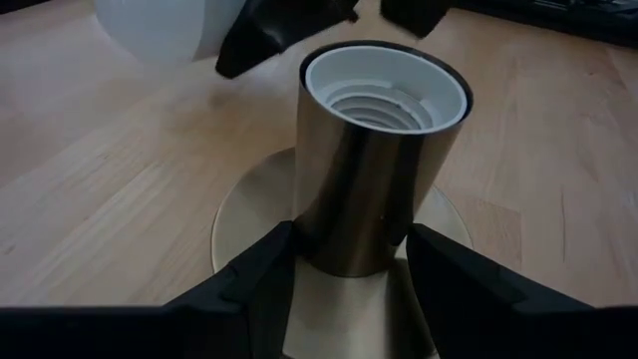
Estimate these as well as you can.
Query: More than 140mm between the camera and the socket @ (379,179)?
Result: No
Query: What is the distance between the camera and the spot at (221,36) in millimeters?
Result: 161mm
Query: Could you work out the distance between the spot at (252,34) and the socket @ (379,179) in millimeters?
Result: 116mm
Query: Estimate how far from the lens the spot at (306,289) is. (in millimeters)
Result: 114mm
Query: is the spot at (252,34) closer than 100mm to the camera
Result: No
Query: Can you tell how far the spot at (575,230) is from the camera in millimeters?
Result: 158mm
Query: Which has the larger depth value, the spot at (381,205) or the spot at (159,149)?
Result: The spot at (159,149)
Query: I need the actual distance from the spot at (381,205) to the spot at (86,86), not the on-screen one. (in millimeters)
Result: 223mm
